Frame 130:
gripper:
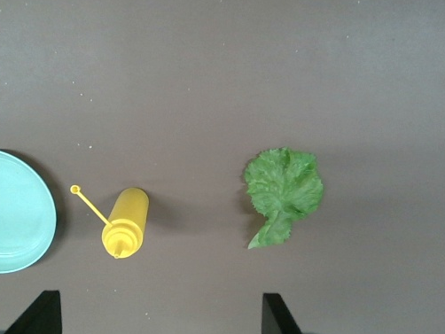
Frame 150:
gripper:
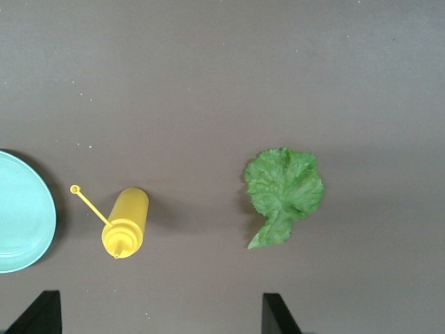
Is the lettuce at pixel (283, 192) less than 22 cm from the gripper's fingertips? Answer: No.
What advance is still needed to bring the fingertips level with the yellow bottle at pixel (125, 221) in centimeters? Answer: 23.3 cm.
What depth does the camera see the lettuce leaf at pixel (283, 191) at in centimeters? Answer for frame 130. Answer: 51.5 cm.
